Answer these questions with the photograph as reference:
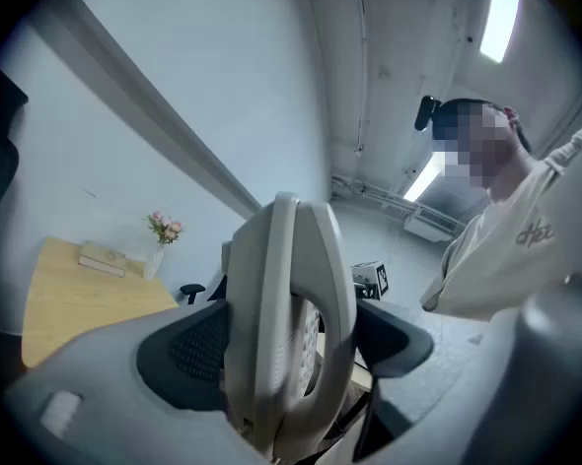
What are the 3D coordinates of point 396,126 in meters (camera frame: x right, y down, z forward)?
(1.309, -1.338, 1.379)

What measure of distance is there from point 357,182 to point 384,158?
2.354ft

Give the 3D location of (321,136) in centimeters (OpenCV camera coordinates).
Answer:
(38.0, -124.7, 170.0)

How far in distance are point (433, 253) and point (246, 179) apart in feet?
13.259

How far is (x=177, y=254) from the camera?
882mm

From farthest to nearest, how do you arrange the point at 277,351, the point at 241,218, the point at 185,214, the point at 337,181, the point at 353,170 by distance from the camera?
1. the point at 337,181
2. the point at 353,170
3. the point at 241,218
4. the point at 185,214
5. the point at 277,351

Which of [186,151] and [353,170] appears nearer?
[186,151]

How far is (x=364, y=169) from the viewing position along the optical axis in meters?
2.328

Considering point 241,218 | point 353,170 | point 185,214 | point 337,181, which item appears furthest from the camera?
point 337,181

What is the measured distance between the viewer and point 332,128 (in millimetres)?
1830

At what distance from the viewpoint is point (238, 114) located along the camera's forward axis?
0.702 m

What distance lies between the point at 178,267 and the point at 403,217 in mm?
3932

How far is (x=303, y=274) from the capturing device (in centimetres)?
7.1

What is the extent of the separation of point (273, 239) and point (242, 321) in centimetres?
5.0

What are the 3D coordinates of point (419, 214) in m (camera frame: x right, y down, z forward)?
(2.399, -0.333, 2.230)

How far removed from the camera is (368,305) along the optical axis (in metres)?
0.067

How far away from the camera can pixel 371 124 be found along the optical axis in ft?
5.033

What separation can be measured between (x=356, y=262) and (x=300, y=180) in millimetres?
2123

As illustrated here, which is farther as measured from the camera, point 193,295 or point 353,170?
point 353,170

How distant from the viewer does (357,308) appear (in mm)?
70

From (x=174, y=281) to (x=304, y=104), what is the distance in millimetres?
1858

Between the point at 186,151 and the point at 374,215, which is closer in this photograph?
the point at 186,151

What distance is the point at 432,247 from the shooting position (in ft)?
8.692
